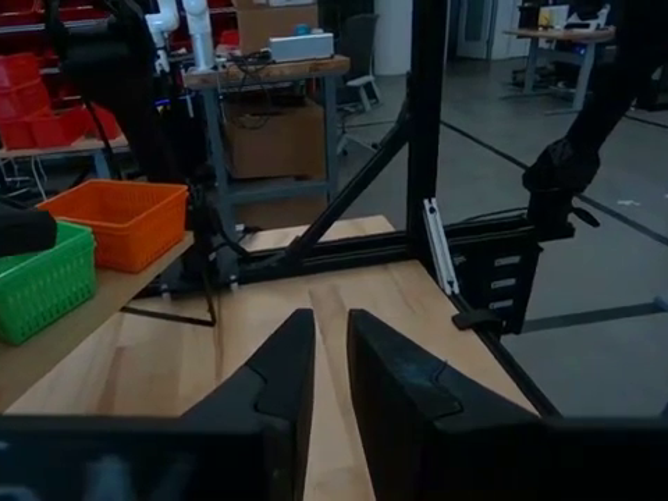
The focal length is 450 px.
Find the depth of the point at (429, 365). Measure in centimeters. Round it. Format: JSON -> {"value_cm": 8}
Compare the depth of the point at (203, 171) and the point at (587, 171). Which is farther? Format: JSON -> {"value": "point at (203, 171)"}
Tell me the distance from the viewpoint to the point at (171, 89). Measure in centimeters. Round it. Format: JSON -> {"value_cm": 233}
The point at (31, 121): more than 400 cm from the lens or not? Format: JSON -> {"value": false}
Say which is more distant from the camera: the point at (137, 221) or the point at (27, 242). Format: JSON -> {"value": "point at (137, 221)"}
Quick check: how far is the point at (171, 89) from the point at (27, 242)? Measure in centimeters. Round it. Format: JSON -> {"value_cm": 239}
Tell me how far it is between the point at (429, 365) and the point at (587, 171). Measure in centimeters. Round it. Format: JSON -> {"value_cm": 81}
